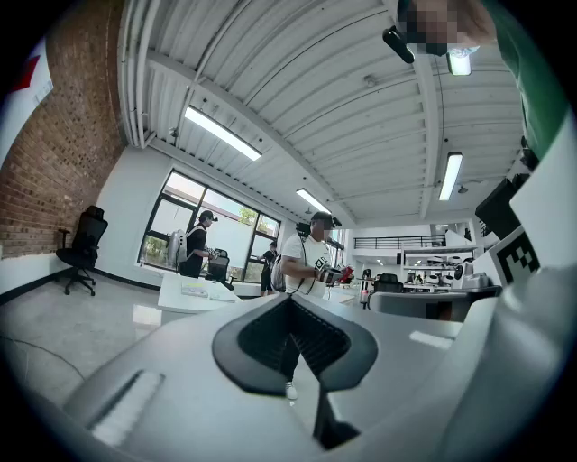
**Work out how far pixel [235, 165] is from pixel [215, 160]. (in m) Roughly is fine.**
0.5

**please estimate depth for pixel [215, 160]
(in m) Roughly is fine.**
2.5

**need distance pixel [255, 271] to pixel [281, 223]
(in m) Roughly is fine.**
1.7

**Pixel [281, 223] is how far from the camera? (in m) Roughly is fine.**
4.5

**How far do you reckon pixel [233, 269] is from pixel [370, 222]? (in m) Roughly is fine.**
4.1

